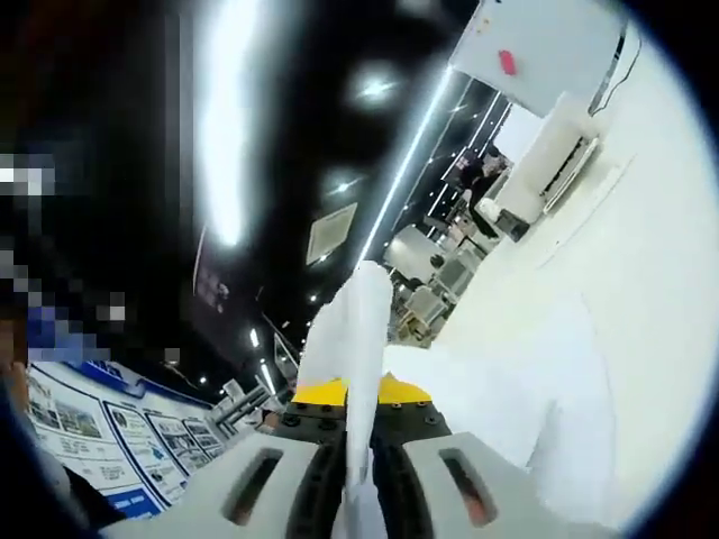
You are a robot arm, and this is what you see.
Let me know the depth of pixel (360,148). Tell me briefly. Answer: Maybe 3.06 metres.
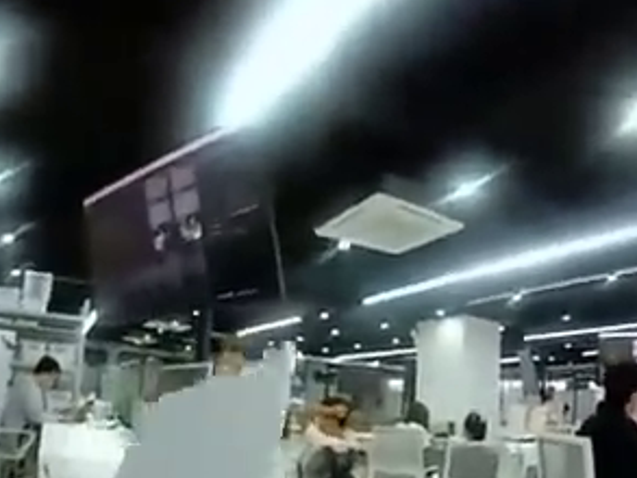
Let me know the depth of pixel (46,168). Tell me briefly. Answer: Maybe 3.12 metres.
